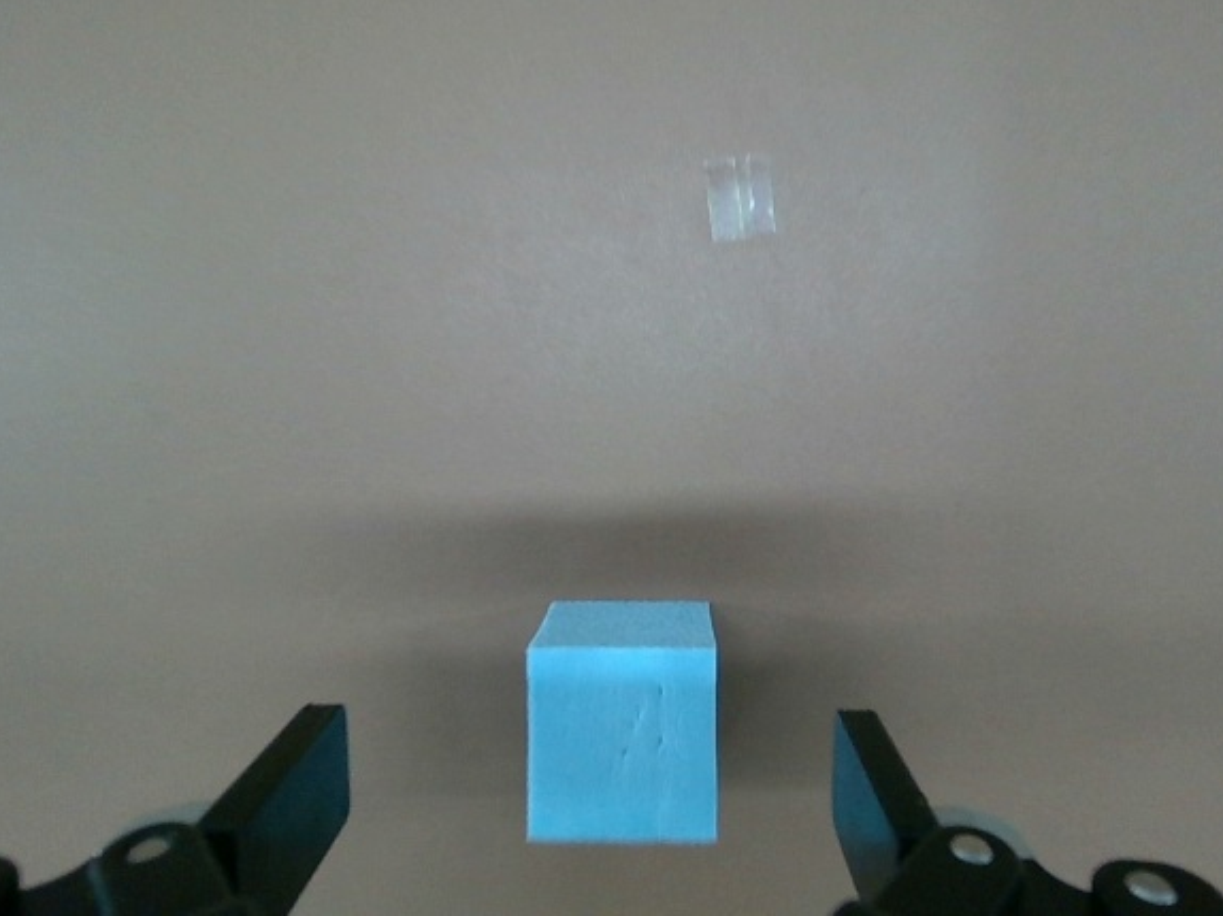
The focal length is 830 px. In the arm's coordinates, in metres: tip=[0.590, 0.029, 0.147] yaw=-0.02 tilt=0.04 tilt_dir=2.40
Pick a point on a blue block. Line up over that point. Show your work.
Blue block: pixel (623, 721)
Where the gripper would land: (630, 561)
Offset right in the image ~ 0.001 m
Offset up in the image ~ -0.029 m
Image right, in the arm's axes = (cos(yaw), sin(yaw)) = (cos(-0.02), sin(-0.02)) = (1.000, -0.020)
Image up, in the arm's axes = (-sin(yaw), cos(yaw)) = (0.020, 1.000)
Move = offset right * image right + offset up * image up = 0.001 * (1.000, -0.020) + (-0.029) * (0.020, 1.000) = (0.000, -0.029) m
New position = tip + move = (0.590, 0.029) + (0.000, -0.029) = (0.590, 0.000) m
Distance to move = sqrt(0.000**2 + (-0.029)**2) = 0.029 m
Lined up already (within 0.02 m)? 0.029 >= 0.02, so no
